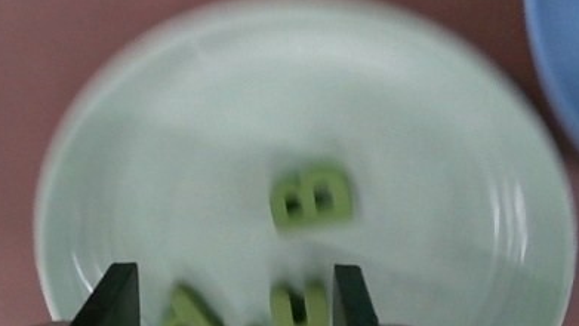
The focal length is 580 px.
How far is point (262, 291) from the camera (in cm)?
24.1
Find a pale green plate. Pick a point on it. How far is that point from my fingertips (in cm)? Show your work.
Where the fingertips would meet: at (233, 313), depth: about 16.4 cm
Pale green plate: at (237, 92), depth: about 21.8 cm
Forward = object depth - fingertip depth = 21.8 - 16.4 = 5.4 cm
Right of the fingertips: about -0.2 cm
Down from the fingertips: about -6.4 cm
Distance = sqrt(forward^2 + right^2 + down^2) = sqrt(5.4^2 + (-0.2)^2 + (-6.4)^2) = 8.4 cm
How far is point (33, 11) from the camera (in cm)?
22.2
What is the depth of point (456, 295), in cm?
23.3
